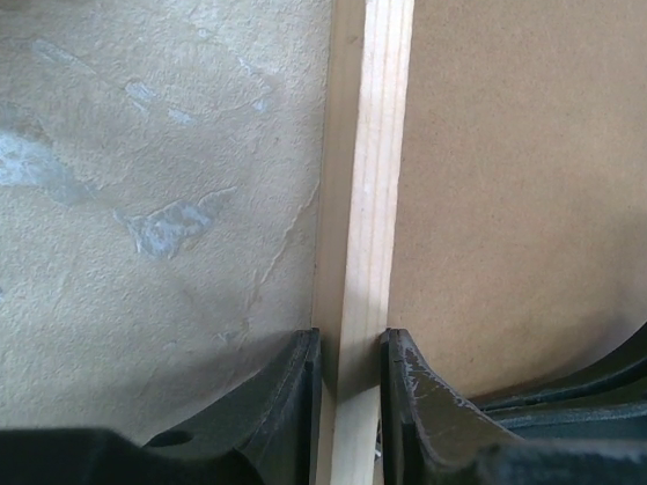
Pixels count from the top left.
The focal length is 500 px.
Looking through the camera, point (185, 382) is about 5.6 inches away.
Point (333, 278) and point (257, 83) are 2.2 inches apart.
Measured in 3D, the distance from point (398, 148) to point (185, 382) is 3.5 inches.
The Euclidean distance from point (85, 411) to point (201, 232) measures 2.1 inches.
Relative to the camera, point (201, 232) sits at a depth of 5.4 inches.
